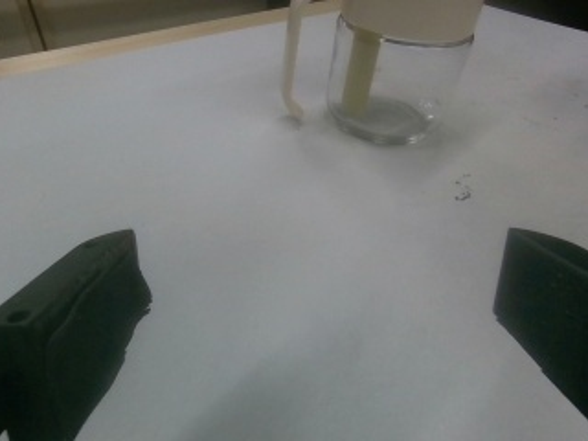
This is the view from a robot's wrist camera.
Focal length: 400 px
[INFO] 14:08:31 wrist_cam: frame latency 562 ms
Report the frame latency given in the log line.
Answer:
562 ms
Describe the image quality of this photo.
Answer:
The photo is somewhat dim, soft and grainy.
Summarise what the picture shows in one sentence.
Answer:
Two dark gripper fingers frame a white surface with a clear glass container that has a cream top and handle near the far edge.
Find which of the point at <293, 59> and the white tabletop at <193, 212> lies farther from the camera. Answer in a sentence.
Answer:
The farther one is the point at <293, 59>.
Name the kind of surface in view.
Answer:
A plain white tabletop
